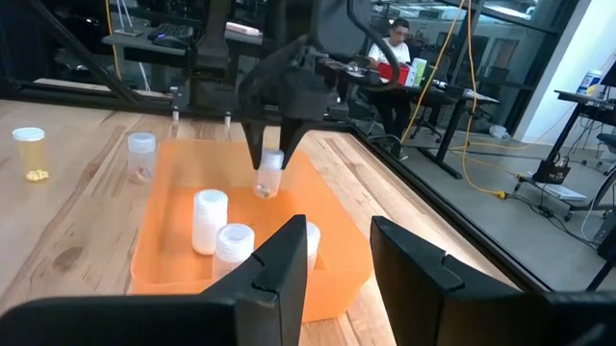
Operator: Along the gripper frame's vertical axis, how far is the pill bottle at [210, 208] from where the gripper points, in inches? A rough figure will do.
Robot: down 3 inches
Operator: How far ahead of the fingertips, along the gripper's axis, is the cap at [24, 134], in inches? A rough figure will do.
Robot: 10 inches
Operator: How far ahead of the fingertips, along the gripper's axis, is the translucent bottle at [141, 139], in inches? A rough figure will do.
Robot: 11 inches
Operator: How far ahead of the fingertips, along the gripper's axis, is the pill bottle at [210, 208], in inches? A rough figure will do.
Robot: 7 inches
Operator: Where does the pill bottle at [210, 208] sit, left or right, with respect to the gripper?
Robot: left
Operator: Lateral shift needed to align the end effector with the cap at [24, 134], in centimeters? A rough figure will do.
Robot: left 34 centimeters
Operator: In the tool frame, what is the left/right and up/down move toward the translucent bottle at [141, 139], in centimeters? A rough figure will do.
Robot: left 23 centimeters / down 4 centimeters
